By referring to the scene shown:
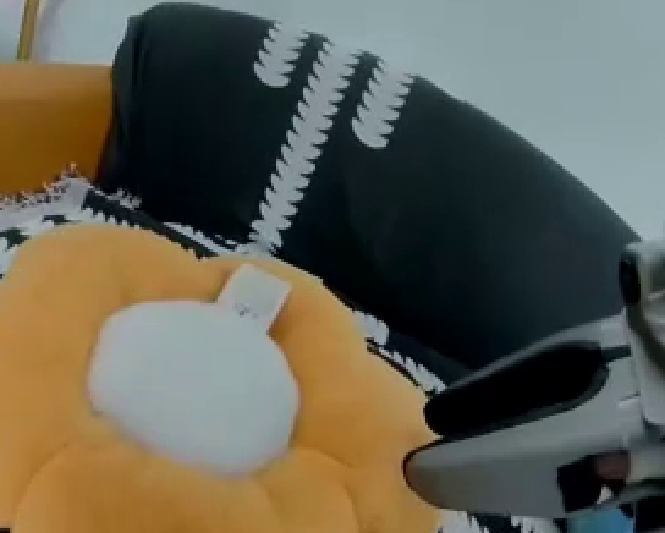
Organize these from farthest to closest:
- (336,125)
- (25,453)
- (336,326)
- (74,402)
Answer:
(336,125), (336,326), (74,402), (25,453)

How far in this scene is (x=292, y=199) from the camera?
0.472 metres

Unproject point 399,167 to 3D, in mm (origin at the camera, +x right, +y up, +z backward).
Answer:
(79, 113, -469)

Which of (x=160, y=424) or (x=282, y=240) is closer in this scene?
(x=160, y=424)

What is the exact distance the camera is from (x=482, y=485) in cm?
13.4

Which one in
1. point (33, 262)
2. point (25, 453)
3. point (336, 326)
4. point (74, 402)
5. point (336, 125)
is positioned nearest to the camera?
point (25, 453)

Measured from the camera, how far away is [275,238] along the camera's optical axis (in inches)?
18.88

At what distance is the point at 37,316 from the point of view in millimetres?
141

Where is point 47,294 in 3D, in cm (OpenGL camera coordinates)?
(-14.2, -0.6, -15.4)

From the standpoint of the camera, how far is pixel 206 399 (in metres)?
0.158

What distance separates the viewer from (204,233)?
46.7 centimetres

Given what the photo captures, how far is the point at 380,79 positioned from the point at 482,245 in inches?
8.70

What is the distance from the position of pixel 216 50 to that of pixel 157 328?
40.9cm

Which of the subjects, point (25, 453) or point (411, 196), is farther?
point (411, 196)

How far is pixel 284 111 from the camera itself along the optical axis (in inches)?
18.11

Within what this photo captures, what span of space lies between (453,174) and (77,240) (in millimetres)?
410

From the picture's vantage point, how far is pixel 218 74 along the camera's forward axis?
17.81 inches

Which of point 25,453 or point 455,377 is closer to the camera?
point 25,453

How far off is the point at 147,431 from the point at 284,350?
0.110 m

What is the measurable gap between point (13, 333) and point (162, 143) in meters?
0.390

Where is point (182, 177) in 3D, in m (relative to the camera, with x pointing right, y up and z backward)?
(-0.182, 0.123, -0.467)

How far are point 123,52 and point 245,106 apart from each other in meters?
0.179

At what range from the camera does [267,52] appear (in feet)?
1.495
